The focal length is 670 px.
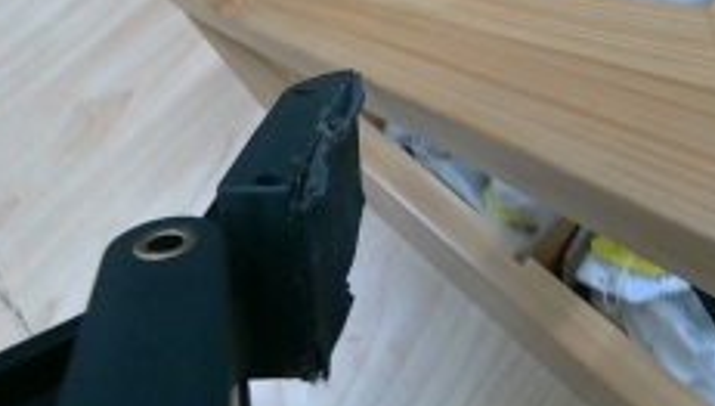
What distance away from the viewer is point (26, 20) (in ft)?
1.234

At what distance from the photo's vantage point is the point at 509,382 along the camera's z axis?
225 millimetres

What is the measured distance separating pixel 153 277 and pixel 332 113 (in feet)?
0.119

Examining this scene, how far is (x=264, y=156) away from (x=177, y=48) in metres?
0.263

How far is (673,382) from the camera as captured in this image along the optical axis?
0.143m

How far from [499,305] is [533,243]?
37 millimetres

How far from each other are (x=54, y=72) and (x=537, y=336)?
276 mm

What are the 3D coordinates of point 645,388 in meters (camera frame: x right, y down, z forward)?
(0.064, 0.041, 0.145)

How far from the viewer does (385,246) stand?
0.258 metres

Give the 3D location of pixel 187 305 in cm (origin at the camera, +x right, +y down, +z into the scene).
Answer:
(-1.6, 1.0, 7.0)

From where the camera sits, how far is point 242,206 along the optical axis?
82 mm

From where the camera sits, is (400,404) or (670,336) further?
(400,404)

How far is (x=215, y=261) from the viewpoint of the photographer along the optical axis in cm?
7.6

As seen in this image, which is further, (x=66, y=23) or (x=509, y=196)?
(x=66, y=23)

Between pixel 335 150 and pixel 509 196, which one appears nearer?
pixel 335 150

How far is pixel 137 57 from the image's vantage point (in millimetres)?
338

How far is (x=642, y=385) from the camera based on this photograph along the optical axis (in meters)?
0.145

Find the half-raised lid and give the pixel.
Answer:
(679, 66)
